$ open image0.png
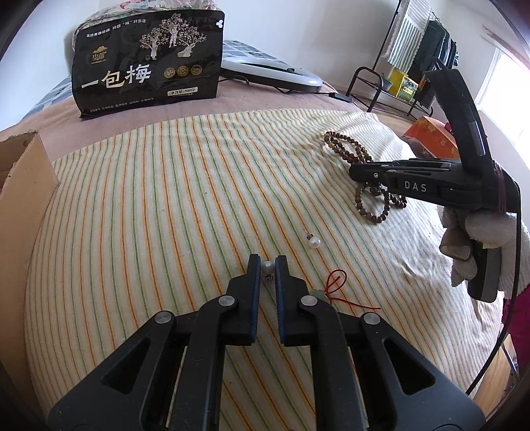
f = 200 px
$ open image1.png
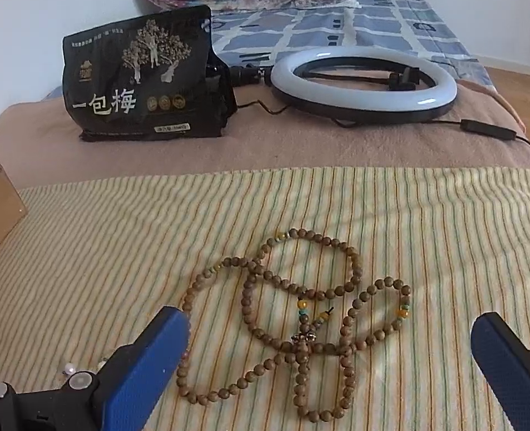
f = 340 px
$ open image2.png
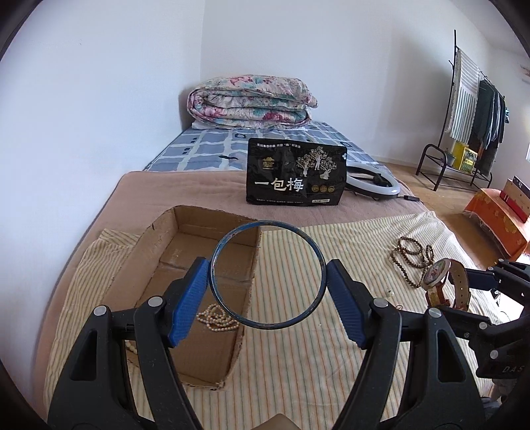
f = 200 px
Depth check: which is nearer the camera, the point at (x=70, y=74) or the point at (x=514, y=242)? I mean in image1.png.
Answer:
The point at (x=514, y=242).
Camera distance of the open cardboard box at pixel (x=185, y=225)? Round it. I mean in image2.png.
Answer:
36 centimetres.
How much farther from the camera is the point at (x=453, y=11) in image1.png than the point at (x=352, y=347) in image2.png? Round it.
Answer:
93 centimetres.
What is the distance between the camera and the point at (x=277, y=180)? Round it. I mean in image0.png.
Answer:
18 centimetres.
